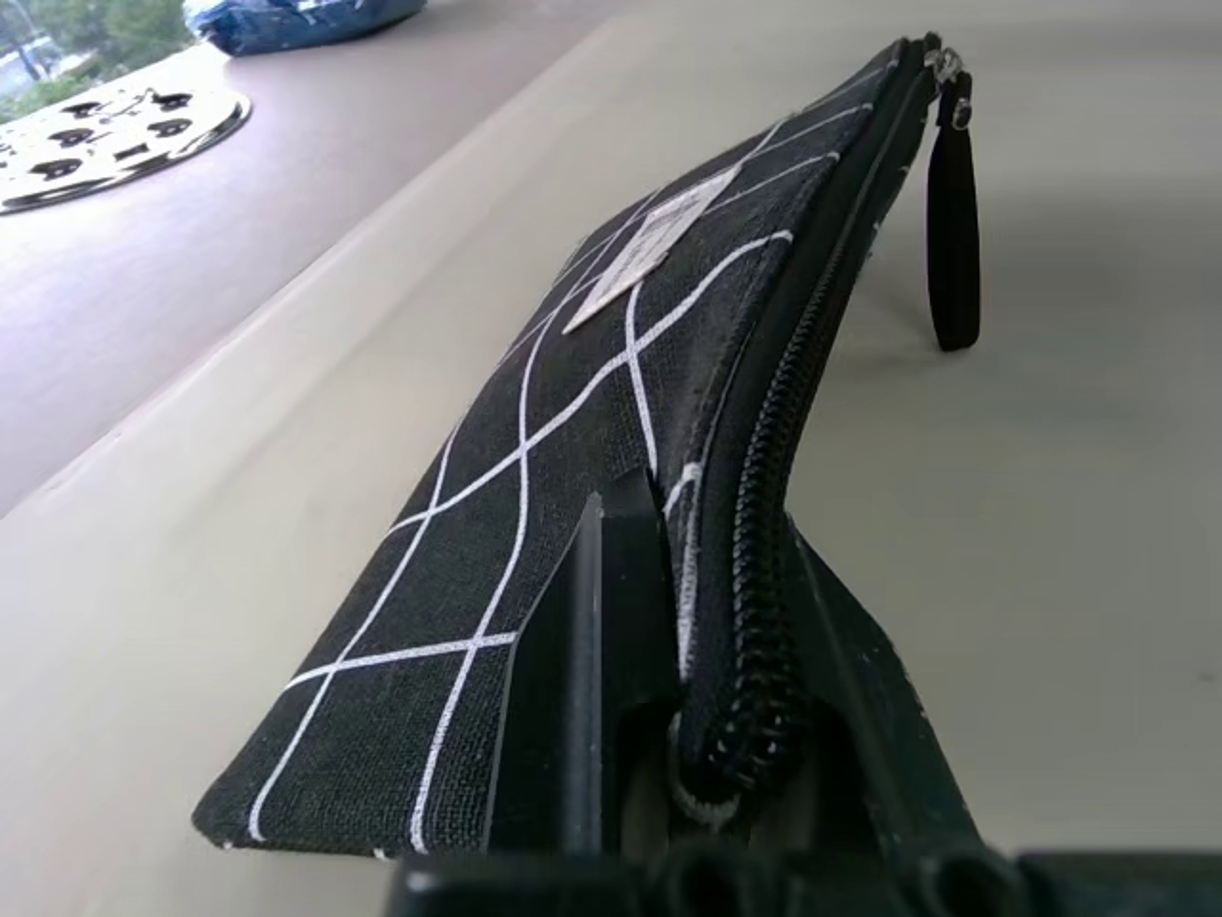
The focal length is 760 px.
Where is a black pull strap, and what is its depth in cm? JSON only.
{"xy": [951, 234], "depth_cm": 17.9}
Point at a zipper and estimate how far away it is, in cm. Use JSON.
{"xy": [753, 746], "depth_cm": 6.0}
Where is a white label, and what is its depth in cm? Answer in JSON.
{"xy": [631, 266], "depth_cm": 16.2}
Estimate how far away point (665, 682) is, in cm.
6.2
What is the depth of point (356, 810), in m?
0.11
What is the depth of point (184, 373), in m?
0.23
